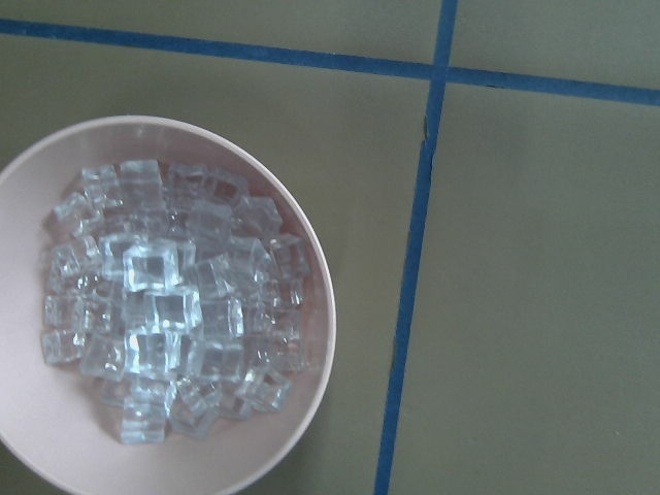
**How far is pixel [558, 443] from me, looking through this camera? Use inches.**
13.0in

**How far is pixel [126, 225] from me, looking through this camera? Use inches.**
11.4in

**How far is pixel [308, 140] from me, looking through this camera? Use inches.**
12.9in

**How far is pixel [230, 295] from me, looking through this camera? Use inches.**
11.2in

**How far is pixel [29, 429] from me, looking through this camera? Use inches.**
10.5in

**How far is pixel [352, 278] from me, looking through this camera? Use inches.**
13.1in

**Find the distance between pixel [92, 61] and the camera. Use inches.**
13.2in

